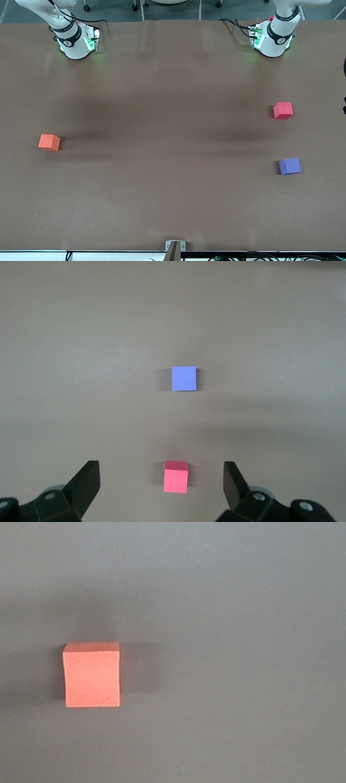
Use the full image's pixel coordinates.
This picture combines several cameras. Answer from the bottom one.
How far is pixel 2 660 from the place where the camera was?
1.665 ft

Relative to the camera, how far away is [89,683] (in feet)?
1.521

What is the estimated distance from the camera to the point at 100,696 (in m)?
0.469

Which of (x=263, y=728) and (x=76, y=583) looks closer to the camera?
(x=76, y=583)

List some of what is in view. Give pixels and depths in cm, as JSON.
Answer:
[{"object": "orange block", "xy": [92, 674], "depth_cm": 46.2}]

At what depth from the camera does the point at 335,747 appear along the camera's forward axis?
0.589 metres

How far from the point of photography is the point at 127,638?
20.58 inches

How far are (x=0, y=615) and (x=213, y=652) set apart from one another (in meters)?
0.262

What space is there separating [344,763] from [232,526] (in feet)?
1.113

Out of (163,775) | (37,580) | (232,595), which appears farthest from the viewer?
(163,775)

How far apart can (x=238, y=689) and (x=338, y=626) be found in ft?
0.464

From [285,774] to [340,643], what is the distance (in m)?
0.183

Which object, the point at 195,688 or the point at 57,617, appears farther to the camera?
the point at 195,688

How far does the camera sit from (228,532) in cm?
51.1

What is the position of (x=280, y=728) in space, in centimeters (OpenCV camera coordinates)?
(13.5, 9.7, 57.4)

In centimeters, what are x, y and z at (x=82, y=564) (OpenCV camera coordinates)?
(-10.5, -10.3, 49.6)

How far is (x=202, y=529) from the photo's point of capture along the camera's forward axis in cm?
50.6

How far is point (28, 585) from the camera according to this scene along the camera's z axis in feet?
1.615
